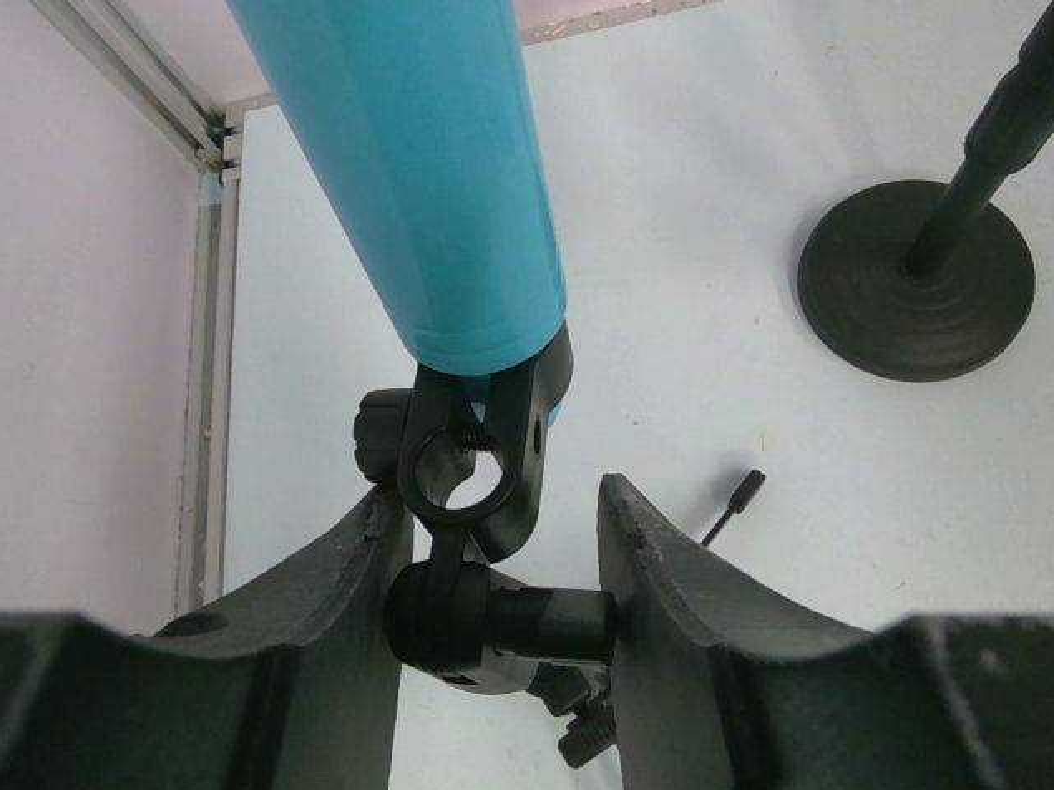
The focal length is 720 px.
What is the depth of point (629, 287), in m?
0.401
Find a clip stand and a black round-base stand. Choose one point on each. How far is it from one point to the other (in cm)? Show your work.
Clip stand: pixel (917, 258), depth: about 34.4 cm
Black round-base stand: pixel (917, 327), depth: about 35.0 cm
Difference across the image: about 3.3 cm
Depth difference = 35.0 - 34.4 = 0.6 cm
Distance = sqrt(difference across the image^2 + depth difference^2) = sqrt(3.3^2 + 0.6^2) = 3.4 cm
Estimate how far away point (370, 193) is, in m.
0.095
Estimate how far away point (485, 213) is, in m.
0.099
